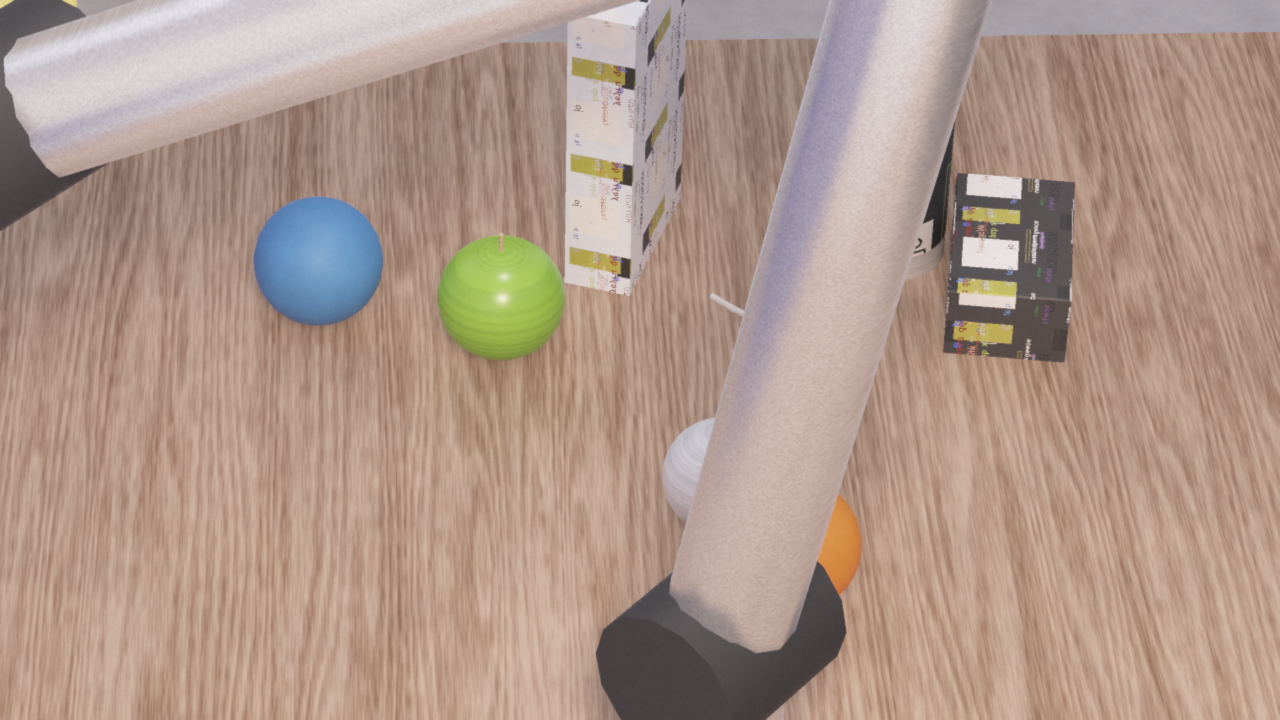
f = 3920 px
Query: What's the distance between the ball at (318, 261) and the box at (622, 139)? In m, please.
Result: 0.17 m
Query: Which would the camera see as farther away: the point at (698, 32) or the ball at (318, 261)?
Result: the point at (698, 32)
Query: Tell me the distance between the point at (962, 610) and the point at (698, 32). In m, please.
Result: 1.70 m
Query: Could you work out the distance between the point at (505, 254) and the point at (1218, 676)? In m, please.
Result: 0.42 m
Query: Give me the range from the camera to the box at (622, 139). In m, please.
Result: 2.00 m
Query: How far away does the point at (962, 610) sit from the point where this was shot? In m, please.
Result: 1.87 m
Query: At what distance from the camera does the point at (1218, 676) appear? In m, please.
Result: 1.84 m
